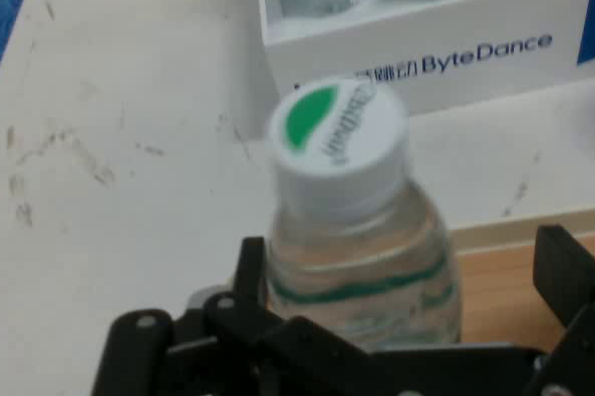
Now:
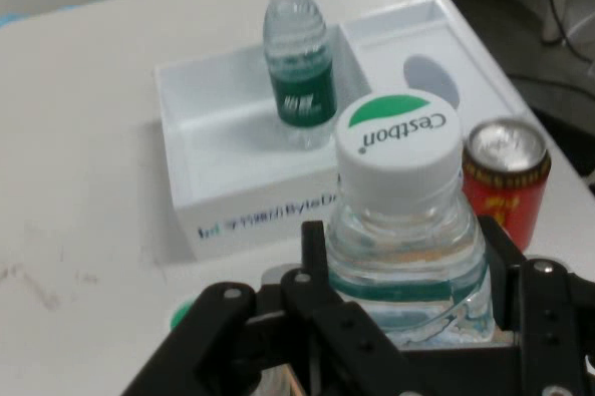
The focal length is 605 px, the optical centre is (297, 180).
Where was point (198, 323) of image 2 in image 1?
on the gripper
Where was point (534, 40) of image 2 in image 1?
out of view
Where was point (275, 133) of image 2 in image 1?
out of view
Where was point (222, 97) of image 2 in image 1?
out of view
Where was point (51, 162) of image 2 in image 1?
[118, 15]
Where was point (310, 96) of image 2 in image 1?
out of view
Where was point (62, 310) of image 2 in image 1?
[115, 185]
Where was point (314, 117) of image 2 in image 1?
out of view
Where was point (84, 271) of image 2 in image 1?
[146, 140]
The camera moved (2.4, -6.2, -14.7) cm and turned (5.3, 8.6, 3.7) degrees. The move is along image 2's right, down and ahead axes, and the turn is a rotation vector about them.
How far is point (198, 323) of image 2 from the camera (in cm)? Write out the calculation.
In image 1: it moves with the camera, so can't triangulate
Estimated depth ≈ 13.2 cm
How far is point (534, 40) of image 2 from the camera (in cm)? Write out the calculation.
In image 1: out of view, so can't triangulate
Estimated depth ≈ 151.7 cm
